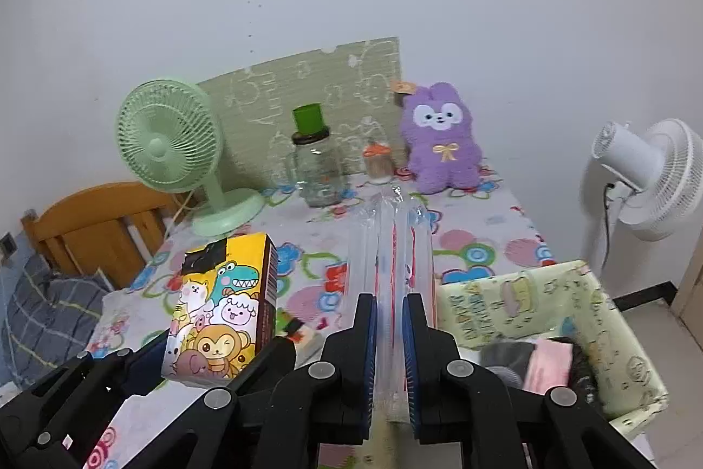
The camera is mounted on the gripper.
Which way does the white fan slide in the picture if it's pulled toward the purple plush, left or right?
Left.
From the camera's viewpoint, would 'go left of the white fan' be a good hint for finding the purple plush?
Yes.
